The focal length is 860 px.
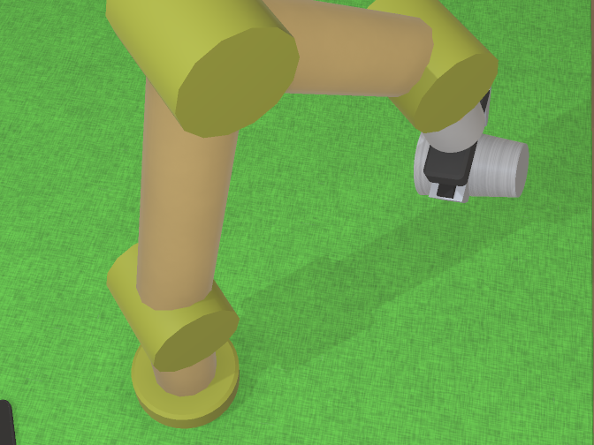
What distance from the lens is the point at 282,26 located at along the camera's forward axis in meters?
0.53

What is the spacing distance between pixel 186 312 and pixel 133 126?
1.542 feet

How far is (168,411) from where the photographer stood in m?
0.91

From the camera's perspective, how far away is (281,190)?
1110 mm

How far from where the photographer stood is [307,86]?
2.015 feet

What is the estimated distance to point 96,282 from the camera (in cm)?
102.8

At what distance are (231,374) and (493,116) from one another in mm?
528

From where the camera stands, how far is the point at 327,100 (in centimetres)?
119.4

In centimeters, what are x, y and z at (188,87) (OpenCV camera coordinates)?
(-6.4, -8.0, 51.1)

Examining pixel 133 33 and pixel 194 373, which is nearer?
pixel 133 33

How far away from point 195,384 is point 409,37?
0.43m

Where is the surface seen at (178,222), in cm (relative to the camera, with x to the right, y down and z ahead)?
(-9.0, 0.0, 65.7)

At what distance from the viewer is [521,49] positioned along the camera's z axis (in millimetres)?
1259

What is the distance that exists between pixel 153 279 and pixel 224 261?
323 mm

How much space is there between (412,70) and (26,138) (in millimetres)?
640

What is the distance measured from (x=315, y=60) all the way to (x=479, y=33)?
742 mm

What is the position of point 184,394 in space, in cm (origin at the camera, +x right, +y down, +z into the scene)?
(-11.9, 18.2, 91.4)

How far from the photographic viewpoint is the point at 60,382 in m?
0.96

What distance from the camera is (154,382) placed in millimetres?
926

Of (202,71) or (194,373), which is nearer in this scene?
(202,71)
